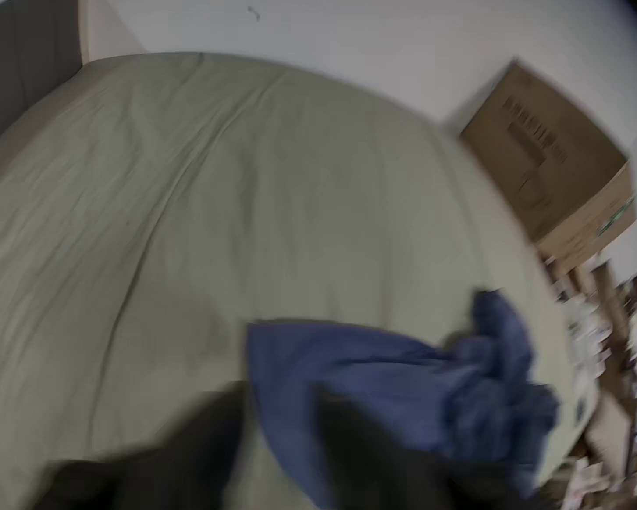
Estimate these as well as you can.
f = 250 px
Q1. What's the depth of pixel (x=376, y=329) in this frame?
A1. 8.3 inches from the camera.

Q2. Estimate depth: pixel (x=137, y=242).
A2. About 7.3 inches.

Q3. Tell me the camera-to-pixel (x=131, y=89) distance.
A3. Estimated at 12.8 inches.

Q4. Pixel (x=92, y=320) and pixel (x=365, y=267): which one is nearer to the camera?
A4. pixel (x=92, y=320)

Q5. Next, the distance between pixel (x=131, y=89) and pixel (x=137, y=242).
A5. About 15.8 inches.

